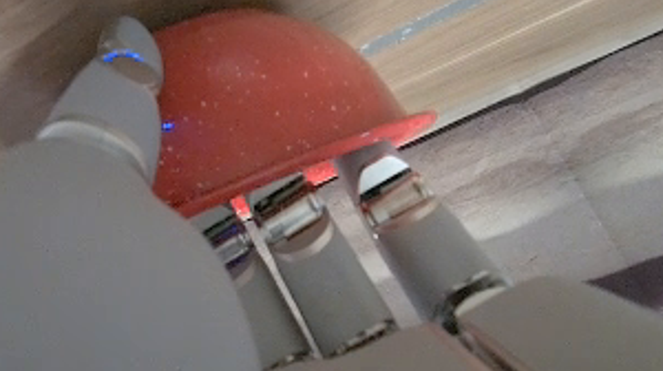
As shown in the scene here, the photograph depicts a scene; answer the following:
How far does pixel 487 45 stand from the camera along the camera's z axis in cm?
36.7

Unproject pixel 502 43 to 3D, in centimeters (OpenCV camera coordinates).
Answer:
(10.5, -8.3, 37.7)

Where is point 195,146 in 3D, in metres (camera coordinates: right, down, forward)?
(-0.033, -0.009, 0.116)

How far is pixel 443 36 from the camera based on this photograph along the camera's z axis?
30.7 centimetres

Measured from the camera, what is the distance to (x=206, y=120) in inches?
4.70

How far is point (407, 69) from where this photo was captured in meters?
0.34

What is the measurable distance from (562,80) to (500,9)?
245 millimetres

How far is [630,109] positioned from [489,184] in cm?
12.3

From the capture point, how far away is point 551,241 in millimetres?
476

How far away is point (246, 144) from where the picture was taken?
11.8cm

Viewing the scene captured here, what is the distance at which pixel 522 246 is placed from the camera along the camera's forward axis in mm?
476

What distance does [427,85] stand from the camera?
0.40 metres

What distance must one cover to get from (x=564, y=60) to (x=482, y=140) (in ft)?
0.27

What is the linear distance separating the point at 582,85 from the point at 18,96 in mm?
491

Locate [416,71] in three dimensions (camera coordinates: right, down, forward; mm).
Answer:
(50, -66, 355)

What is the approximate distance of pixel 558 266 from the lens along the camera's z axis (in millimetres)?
467

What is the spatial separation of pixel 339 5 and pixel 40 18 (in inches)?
4.67
